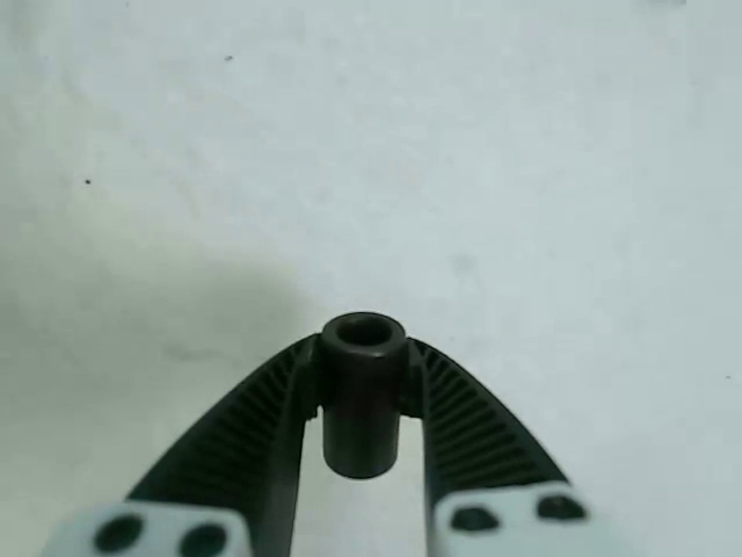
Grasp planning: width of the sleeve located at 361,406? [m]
~0.021m.
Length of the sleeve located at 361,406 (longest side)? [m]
~0.040m.
